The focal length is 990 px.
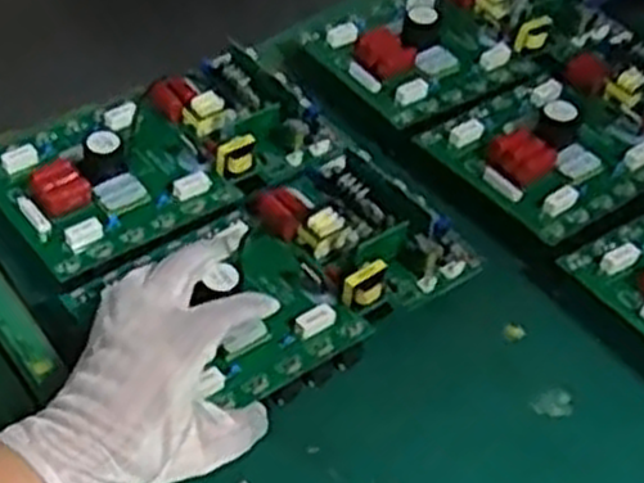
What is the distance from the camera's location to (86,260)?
1.908 feet

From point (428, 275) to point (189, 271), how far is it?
0.494 ft

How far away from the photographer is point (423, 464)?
1.790 ft

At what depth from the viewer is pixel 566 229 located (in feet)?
2.117

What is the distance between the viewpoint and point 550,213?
0.650 metres

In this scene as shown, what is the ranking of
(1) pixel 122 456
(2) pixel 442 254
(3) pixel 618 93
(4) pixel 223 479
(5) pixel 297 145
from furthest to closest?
(3) pixel 618 93, (5) pixel 297 145, (2) pixel 442 254, (4) pixel 223 479, (1) pixel 122 456

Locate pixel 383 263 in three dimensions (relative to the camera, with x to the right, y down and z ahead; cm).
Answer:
(3.5, 1.4, 58.0)

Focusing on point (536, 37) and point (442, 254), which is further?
point (536, 37)

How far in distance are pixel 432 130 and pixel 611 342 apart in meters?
0.185

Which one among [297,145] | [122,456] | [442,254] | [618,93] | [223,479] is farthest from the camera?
[618,93]

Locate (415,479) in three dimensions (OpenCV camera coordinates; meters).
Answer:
(0.051, 0.129, 0.538)

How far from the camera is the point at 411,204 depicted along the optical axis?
620 mm

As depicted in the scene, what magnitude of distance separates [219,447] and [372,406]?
10.7cm

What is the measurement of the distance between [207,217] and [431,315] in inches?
5.90

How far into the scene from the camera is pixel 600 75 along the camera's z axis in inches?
29.69

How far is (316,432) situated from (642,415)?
0.188 metres

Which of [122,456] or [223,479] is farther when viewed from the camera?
[223,479]

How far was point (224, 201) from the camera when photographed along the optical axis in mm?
630

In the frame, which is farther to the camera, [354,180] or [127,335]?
[354,180]

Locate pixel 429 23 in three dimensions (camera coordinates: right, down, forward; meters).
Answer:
(0.074, -0.153, 0.742)

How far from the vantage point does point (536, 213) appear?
25.66 inches

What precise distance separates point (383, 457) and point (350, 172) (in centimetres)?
19.0

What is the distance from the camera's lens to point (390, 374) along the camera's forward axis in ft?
1.896
